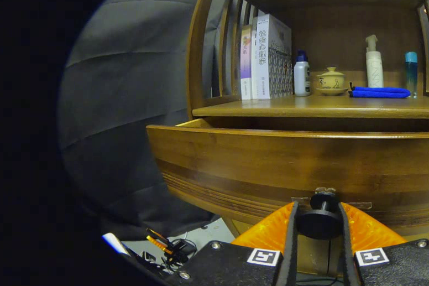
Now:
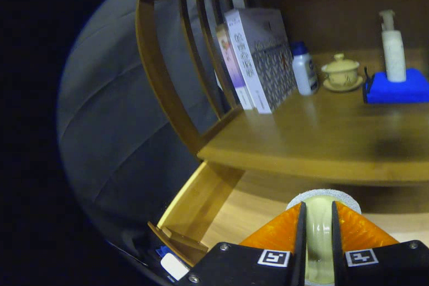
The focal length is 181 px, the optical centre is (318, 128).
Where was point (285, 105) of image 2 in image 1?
[280, 99]
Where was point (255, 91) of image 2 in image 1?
[261, 77]
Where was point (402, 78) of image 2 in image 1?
[380, 86]
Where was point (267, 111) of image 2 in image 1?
[266, 97]
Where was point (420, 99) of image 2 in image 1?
[395, 94]
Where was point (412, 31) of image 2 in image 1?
[390, 59]
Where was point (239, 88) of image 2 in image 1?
[244, 78]
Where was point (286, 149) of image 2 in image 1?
[285, 105]
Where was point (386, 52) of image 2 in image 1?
[368, 67]
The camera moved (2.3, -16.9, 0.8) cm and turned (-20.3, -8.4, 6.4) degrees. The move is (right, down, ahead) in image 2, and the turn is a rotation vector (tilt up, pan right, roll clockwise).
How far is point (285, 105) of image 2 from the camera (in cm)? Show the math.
Same point in image 1: (280, 99)
Lens distortion: too large to triangulate
Depth ≈ 38.0 cm
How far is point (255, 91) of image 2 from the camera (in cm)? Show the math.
Same point in image 1: (261, 77)
Lens distortion: too large to triangulate
Depth ≈ 33.3 cm
